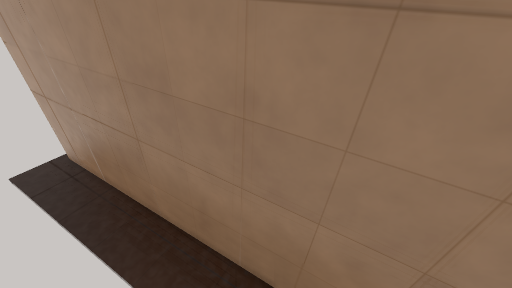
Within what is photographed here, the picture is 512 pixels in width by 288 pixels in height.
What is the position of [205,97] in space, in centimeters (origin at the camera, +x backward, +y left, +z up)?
(-67.3, 16.1, 14.9)

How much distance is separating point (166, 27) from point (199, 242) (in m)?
1.116

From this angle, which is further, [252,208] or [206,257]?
[206,257]

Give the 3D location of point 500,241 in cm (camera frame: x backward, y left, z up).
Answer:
(-45.2, -52.5, -20.9)

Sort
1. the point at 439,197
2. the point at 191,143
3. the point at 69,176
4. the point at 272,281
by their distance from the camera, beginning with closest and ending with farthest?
1. the point at 439,197
2. the point at 191,143
3. the point at 272,281
4. the point at 69,176

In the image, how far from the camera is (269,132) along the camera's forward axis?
61.5cm

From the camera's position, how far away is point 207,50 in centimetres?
58.4

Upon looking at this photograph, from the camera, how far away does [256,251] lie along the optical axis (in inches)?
38.67

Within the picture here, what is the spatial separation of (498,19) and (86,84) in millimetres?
1372

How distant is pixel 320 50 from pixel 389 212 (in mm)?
443

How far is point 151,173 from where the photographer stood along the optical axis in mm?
1133

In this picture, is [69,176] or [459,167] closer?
[459,167]

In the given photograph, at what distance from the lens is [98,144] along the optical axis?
1.305m

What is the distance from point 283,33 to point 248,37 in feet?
0.299

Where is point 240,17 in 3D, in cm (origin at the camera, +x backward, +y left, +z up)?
(-49.5, 3.6, 29.7)

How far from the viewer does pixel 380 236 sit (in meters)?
0.598

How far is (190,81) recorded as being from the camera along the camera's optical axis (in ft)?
2.202

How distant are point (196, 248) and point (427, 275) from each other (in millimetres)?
1057

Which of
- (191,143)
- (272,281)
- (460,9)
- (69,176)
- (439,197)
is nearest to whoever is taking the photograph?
(460,9)

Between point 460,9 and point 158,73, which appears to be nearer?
point 460,9

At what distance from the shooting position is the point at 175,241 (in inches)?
48.72

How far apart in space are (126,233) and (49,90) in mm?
983

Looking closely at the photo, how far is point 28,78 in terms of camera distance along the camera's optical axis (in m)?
1.350
